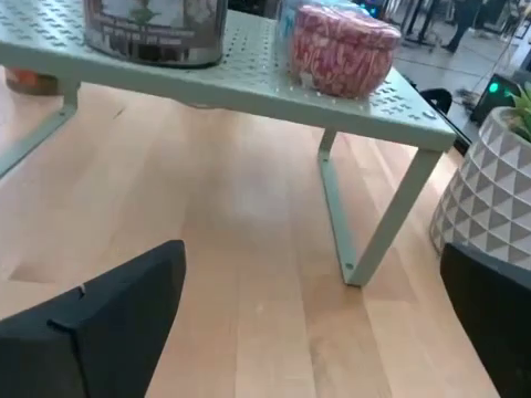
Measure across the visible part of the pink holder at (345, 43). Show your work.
Actual span ≈ 5.5 cm
Edge pixels: (293, 45), (392, 60)
Span in the image = √((392 − 293)² + (60 − 45)²) = 100 px
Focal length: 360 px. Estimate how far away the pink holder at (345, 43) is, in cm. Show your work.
Depth = focal length × actual span ÷ span in the image = 360 × 5.5 ÷ 100 = 19.8 cm
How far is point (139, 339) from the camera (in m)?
0.080
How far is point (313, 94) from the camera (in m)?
0.200
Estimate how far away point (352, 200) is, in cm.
38.2
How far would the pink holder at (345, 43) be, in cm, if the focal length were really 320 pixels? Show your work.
Depth = focal length × actual span ÷ span in the image = 320 × 5.5 ÷ 100 = 17.6 cm
